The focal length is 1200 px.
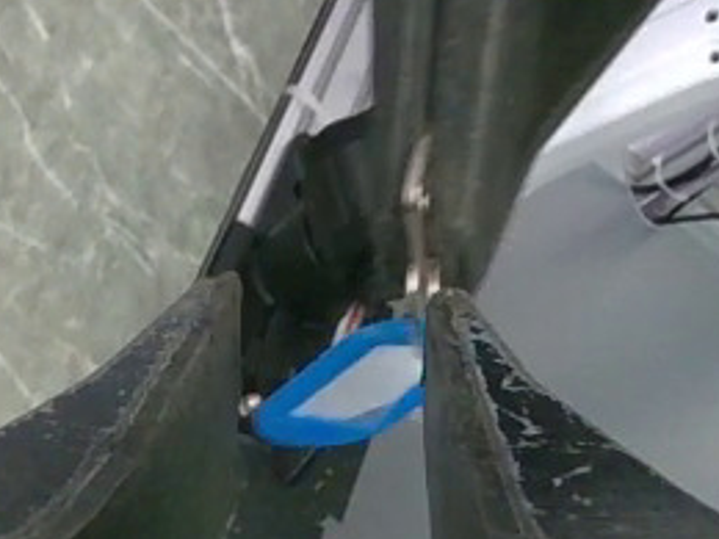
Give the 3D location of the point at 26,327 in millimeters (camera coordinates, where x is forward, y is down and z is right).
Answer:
(603, 28, -166)

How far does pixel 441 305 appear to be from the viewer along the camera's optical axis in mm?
132

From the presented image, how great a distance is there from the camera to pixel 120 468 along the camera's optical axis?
0.089m

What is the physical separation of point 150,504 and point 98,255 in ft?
1.858

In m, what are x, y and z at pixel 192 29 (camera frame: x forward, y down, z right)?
(0.744, -0.152, -0.105)

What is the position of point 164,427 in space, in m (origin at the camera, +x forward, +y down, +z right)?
(0.098, 0.012, -0.016)

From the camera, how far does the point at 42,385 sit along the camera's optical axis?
596mm

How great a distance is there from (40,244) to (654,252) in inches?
19.12

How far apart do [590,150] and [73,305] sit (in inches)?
10.80

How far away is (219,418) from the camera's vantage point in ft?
0.408

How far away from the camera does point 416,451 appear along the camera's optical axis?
2.309 ft

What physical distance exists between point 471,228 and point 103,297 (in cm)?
50.7

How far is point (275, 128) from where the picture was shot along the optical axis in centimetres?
74.5

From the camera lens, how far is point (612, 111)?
52.9 centimetres

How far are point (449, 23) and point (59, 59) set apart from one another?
0.566 m

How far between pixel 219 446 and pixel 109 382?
0.021 m

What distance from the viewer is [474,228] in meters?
0.150

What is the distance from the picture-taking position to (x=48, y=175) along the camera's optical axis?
2.114ft
